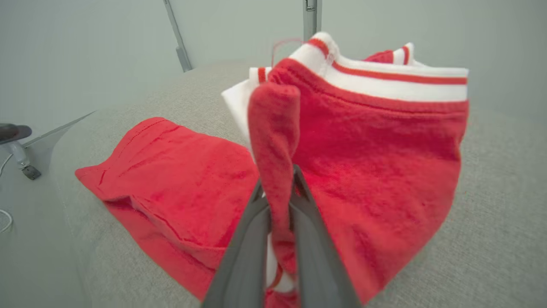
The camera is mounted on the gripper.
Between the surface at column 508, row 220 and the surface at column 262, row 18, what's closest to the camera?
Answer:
surface at column 508, row 220
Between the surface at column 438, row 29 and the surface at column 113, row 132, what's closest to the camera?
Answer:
surface at column 113, row 132
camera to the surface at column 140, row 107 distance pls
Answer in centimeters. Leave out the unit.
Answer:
45.4
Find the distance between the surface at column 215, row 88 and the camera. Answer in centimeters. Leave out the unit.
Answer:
47.1
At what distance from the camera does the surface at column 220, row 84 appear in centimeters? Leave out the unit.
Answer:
48.3
